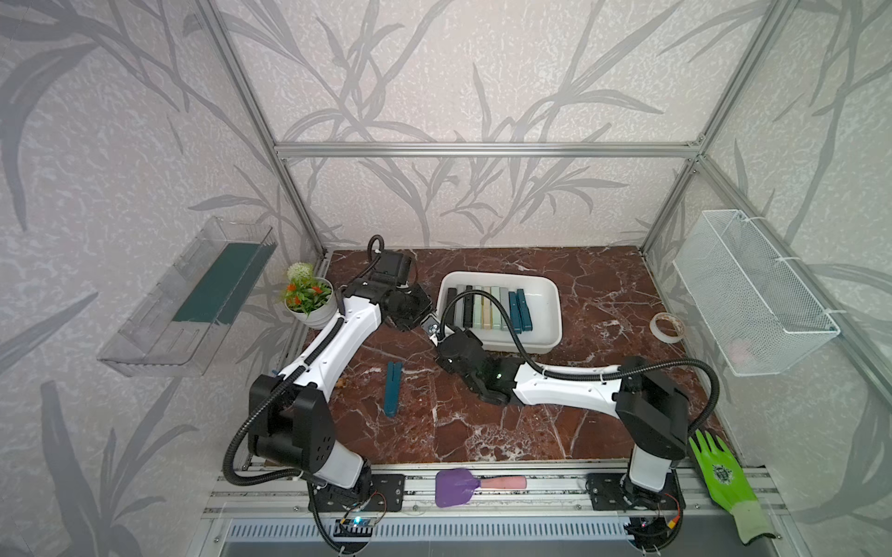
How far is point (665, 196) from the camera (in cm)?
110.6
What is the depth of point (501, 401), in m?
0.601
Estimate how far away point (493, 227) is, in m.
1.207
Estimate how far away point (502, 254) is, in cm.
122.0
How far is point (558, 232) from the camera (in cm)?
122.8
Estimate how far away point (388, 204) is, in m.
1.130
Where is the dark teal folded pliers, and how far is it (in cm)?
(393, 369), 92.9 cm
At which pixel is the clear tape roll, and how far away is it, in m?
(666, 338), 0.995 m
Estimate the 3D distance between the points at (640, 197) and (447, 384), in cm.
84.6
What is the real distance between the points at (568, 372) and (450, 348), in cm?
20.9
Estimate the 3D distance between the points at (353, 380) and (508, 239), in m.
0.701
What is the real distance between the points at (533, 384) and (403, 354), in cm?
50.3
